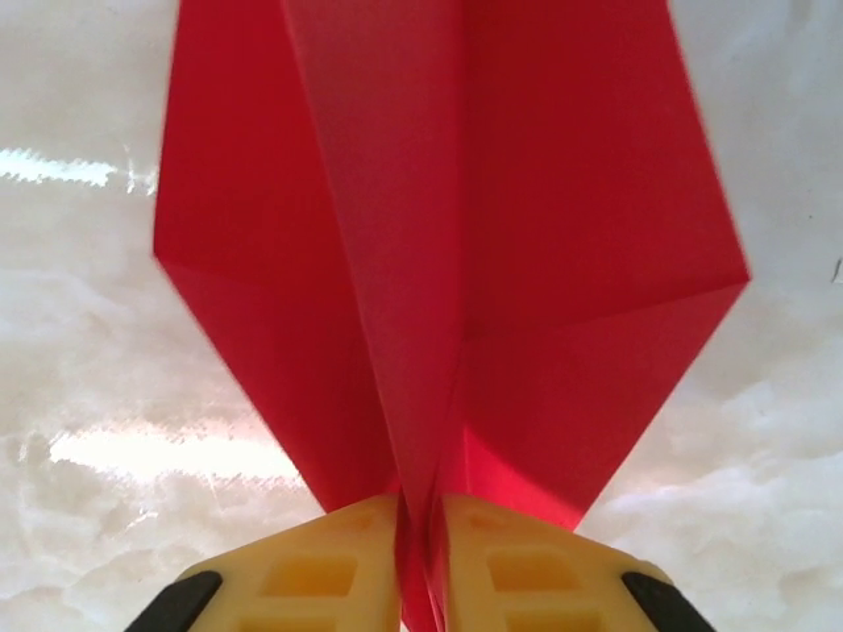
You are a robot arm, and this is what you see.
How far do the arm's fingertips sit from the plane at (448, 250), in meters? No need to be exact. The separation between the fingertips and the plane at (448, 250) measures 0.05m.
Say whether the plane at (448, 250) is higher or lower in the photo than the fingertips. In the photo, the plane at (448, 250) appears higher than the fingertips.
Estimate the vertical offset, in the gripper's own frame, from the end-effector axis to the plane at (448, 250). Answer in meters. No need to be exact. The up/down offset of the plane at (448, 250) from the tool axis, in the gripper's frame, is 0.04m up.
